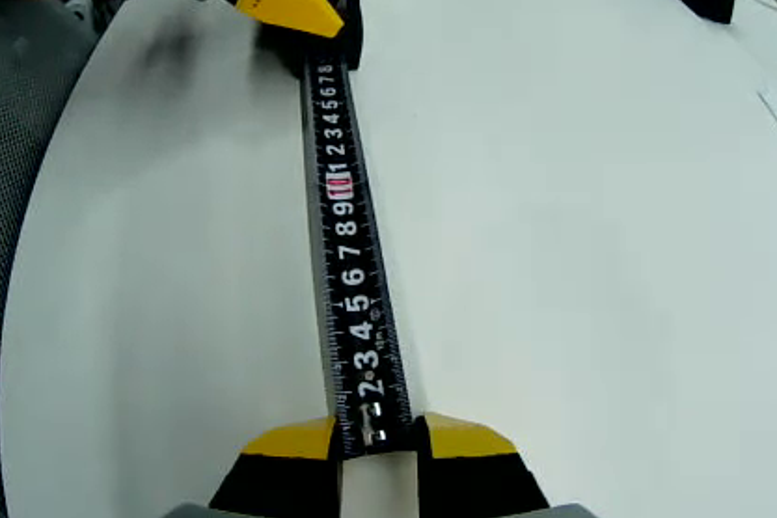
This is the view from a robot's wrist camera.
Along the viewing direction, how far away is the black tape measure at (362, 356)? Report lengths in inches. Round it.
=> 5 in
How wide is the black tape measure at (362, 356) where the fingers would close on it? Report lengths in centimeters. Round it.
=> 2 cm
